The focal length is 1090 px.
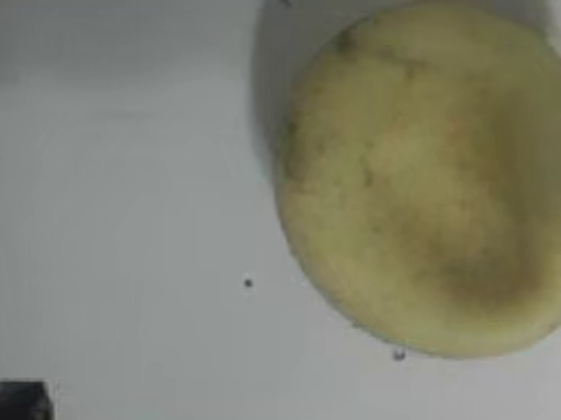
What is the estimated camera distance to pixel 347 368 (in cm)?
21.6

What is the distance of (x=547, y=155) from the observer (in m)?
0.168

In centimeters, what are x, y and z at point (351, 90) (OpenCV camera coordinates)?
(1.1, -1.9, 17.3)

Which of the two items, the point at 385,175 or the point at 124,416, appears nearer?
the point at 385,175

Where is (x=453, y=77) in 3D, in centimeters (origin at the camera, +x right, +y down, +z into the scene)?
(2.7, -2.1, 16.9)

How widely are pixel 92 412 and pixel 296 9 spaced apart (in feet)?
0.296

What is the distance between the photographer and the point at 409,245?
0.572 ft

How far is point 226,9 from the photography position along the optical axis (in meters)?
0.203

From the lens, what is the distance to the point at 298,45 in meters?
0.202

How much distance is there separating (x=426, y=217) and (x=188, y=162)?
0.056m

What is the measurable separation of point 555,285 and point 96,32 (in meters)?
0.097

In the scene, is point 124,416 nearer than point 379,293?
No

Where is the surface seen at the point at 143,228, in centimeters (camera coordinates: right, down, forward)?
(-2.6, 0.3, 21.5)

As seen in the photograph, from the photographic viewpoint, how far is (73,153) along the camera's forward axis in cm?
21.4

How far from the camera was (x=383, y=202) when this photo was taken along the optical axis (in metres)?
0.174

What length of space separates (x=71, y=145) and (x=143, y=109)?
16 millimetres

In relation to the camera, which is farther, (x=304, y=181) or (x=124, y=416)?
(x=124, y=416)

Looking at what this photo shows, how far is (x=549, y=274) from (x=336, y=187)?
37 mm

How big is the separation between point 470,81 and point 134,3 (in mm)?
69

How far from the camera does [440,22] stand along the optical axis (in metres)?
0.171

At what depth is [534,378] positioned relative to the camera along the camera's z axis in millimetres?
211
